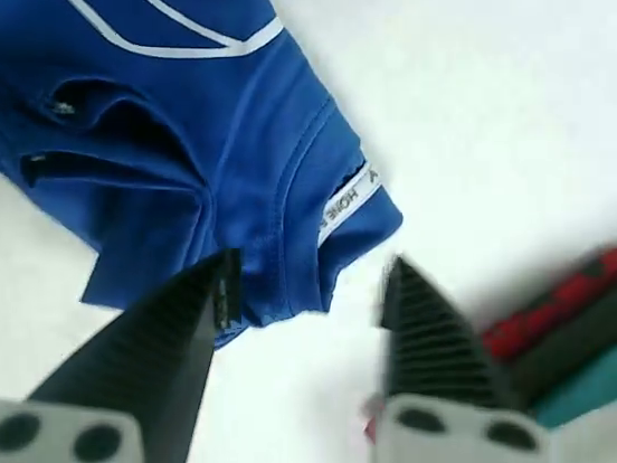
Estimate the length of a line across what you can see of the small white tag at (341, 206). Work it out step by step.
Actual size ≈ 3.2 cm
Edge pixels: (318, 232), (376, 171)
Size in pixels = √((376 - 318)² + (232 - 171)²) = 84 px
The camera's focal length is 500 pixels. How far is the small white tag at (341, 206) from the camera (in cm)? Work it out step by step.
Distance from the camera = focal length · actual size / size in pixels = 500 · 3.2 / 84 = 19.0 cm
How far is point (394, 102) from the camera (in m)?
0.200
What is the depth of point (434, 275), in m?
0.227
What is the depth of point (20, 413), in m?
0.074
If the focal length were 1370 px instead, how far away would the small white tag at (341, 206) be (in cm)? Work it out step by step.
Distance from the camera = focal length · actual size / size in pixels = 1370 · 3.2 / 84 = 52.2 cm
